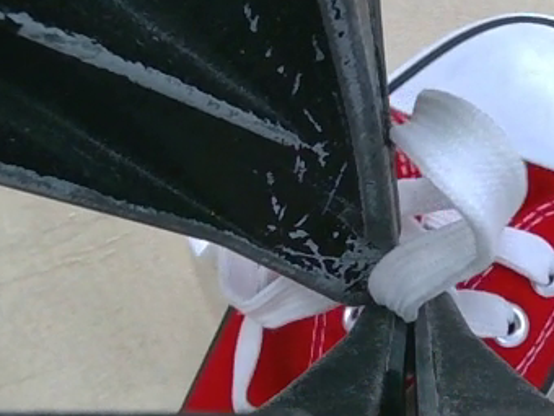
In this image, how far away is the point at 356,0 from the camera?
7.9 centimetres

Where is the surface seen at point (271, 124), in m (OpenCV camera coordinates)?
(0.000, -0.011, 0.097)

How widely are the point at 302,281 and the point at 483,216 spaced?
32 mm

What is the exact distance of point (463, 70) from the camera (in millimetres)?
173

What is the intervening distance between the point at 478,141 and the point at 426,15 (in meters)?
0.14

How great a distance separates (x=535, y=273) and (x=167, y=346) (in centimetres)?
11.7

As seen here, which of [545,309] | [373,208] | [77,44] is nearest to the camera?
[77,44]

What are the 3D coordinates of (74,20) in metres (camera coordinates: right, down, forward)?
(-0.022, -0.021, 0.085)

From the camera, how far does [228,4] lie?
8.7cm

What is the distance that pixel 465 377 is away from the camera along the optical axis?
0.284ft

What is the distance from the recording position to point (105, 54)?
8.7 centimetres

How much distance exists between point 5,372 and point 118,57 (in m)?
0.17

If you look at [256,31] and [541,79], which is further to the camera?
[541,79]

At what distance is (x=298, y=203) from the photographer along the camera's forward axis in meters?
0.11

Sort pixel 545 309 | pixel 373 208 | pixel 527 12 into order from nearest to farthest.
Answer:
pixel 373 208 < pixel 545 309 < pixel 527 12

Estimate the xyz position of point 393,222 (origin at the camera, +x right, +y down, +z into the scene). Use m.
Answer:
(0.018, 0.002, 0.110)

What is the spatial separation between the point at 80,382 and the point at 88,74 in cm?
15.0

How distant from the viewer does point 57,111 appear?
10.0 centimetres

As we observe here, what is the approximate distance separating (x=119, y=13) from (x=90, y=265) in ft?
0.52

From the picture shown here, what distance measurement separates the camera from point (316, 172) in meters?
0.10

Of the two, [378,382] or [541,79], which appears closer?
[378,382]

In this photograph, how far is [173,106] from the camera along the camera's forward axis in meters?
0.10

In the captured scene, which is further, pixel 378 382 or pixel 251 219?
pixel 251 219
